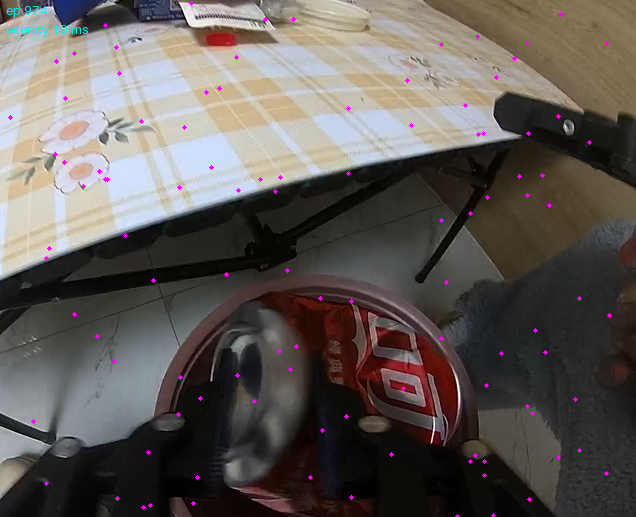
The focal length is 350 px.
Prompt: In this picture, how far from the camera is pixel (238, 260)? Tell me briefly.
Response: That's 12.7 inches.

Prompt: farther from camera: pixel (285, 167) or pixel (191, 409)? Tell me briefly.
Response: Pixel (285, 167).

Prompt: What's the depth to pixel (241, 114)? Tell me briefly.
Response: Pixel (241, 114) sits about 6.4 inches away.

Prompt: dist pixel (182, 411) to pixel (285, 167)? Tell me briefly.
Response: approx 4.1 inches

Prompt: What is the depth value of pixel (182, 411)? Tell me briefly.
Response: Depth: 3.2 inches.

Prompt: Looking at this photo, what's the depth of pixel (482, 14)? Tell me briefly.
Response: About 23.6 inches.

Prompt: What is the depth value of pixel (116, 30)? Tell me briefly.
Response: It's 8.9 inches away.

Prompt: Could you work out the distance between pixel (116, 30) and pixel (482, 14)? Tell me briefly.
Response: ~31.0 inches

